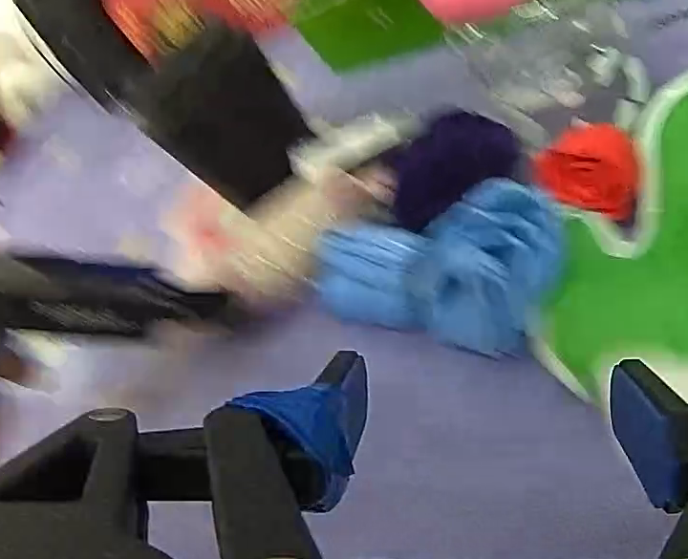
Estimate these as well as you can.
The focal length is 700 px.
which one is more distant the surface at 569,279 or the surface at 29,240 The surface at 29,240
Pick the farther one: the surface at 85,134 or the surface at 413,82. The surface at 85,134
Does the surface at 125,194 fall at a range of less than 10 inches from the camera? Write 1 for yes and 0 for no. 0
The surface at 426,428 — depth? ~10.8 inches
How much distance separates the camera from the surface at 510,542? ~8.6 inches
